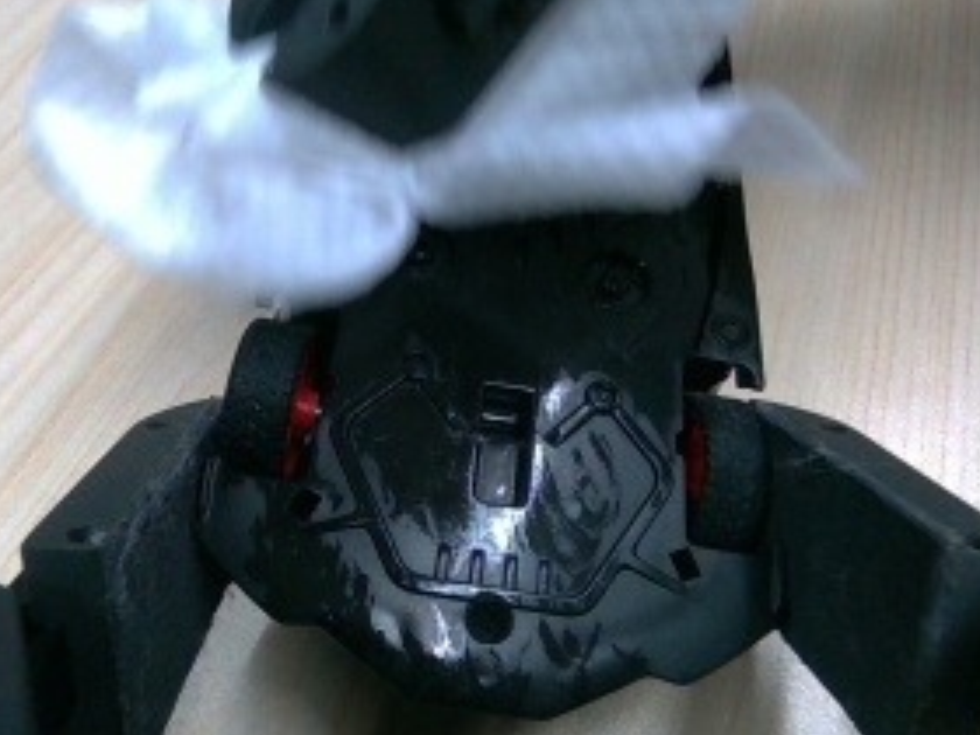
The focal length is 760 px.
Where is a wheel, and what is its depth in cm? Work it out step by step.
Pixel: (271, 407)
Edges: (254, 470), (292, 324)
Span in the image = sqrt((292 - 254)^2 + (470 - 324)^2) = 151 px
True span ≈ 1.7 cm
Distance = focal length * true span / span in the image = 760 * 1.7 / 151 = 8.6 cm
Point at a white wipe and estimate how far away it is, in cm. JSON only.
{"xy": [253, 197], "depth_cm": 8.9}
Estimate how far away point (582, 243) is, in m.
0.09
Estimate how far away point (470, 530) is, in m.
0.08
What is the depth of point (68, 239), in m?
0.16
